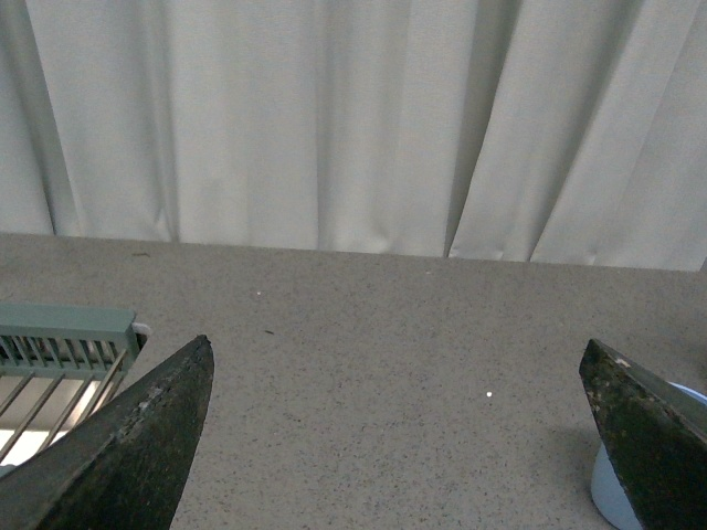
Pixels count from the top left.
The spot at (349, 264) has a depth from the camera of 64.0 centimeters.
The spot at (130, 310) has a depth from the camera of 51.3 centimeters.
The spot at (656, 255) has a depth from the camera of 66.3 centimeters.
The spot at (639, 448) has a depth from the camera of 8.2 centimeters.
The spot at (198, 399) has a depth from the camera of 9.0 centimeters.
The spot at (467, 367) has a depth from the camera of 48.5 centimeters.
